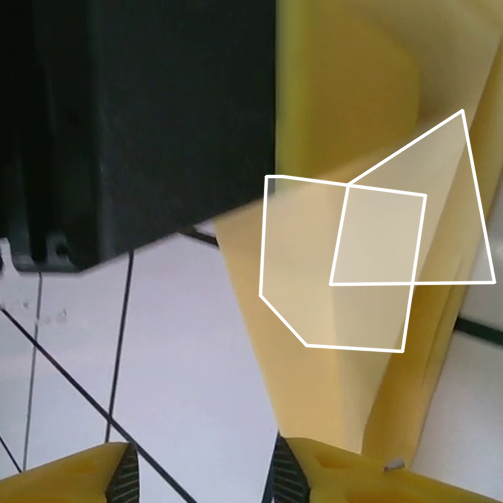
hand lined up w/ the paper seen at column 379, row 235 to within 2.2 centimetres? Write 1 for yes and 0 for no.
0
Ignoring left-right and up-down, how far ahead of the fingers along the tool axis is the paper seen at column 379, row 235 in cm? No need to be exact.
5
